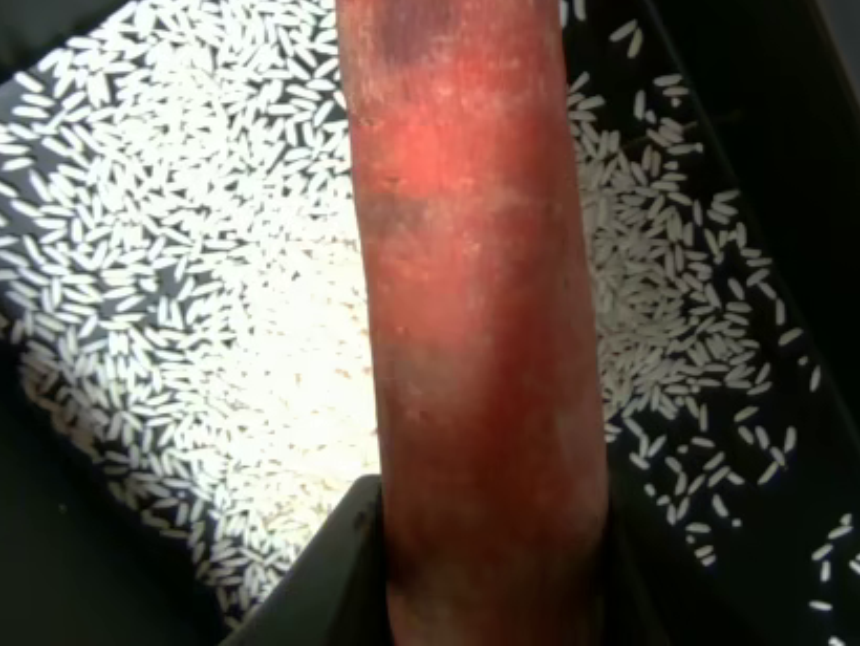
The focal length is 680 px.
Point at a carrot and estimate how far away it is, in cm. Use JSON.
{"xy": [483, 340], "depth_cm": 7.4}
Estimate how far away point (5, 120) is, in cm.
14.1
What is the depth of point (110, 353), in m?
0.15
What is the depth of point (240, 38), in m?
0.14
